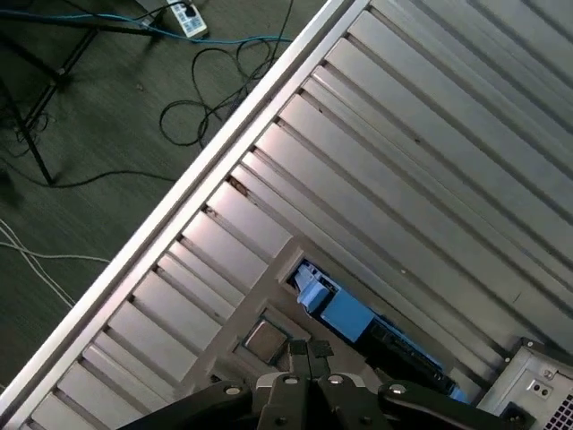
(1) Depth check: is the spot at pixel x=33, y=410 in front of the spot at pixel x=332, y=400 from the camera's point of view? Reply YES or NO.
Solution: NO.
(2) camera to the spot at pixel x=454, y=105 distance pls
I need it in centimetres. Just the number.
Solution: 38.4
(3) The spot at pixel x=71, y=104 — depth? I need it in centimetres. Just the number.
Solution: 119.0
(4) If I'm looking through this camera, how far away is the spot at pixel x=415, y=20? I need it in centimetres. Just the number.
Solution: 38.5
(5) Work out how far the spot at pixel x=321, y=86 is from the spot at pixel x=71, y=104. I need it in centimetres. Just the number.
Solution: 113.8
(6) Quick one: depth of the spot at pixel x=568, y=167? I need it in centimetres. Just the number.
Solution: 38.6
(7) What depth would a depth sensor at the camera report for the spot at pixel x=321, y=86? I need it in centimetres. Just the number.
Solution: 38.1
(8) I want to know how far the spot at pixel x=415, y=20 is from the spot at pixel x=33, y=410. I need it in centimetres. Just the number.
Solution: 57.5
